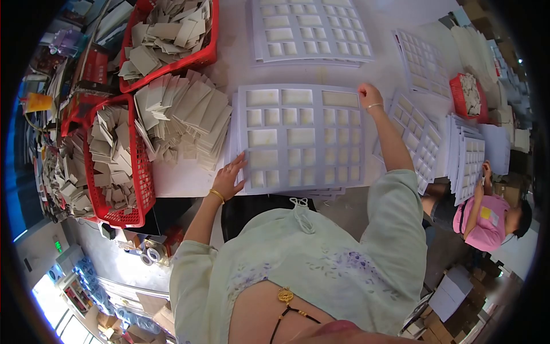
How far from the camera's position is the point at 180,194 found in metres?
0.630

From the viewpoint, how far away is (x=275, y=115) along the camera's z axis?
531 mm

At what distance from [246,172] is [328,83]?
1.465 feet

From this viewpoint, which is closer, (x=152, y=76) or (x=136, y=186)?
(x=152, y=76)

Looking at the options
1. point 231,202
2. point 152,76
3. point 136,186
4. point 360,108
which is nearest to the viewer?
point 152,76

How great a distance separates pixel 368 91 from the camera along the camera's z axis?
0.447 m

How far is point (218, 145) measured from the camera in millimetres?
564

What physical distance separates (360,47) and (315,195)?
23.70 inches

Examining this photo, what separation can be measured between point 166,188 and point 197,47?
540mm

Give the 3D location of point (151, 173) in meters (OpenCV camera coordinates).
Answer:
(-0.504, 0.001, 0.587)

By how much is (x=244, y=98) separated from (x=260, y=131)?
12.3cm

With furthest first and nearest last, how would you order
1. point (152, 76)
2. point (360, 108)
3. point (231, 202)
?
1. point (231, 202)
2. point (360, 108)
3. point (152, 76)

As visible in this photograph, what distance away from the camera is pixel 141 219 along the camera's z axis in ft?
1.510

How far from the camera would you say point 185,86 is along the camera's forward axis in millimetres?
432

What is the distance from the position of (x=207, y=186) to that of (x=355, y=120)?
0.590m

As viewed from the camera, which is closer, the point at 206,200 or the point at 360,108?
the point at 206,200

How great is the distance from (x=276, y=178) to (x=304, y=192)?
131mm

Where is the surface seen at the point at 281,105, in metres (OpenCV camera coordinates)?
(0.018, -0.213, 0.527)

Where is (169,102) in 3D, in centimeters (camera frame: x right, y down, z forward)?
(-29.3, -19.5, 39.2)

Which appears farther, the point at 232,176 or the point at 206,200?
the point at 232,176

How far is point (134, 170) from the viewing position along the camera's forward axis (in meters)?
0.446

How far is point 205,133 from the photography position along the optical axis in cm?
52.1

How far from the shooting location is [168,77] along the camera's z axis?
0.412 metres
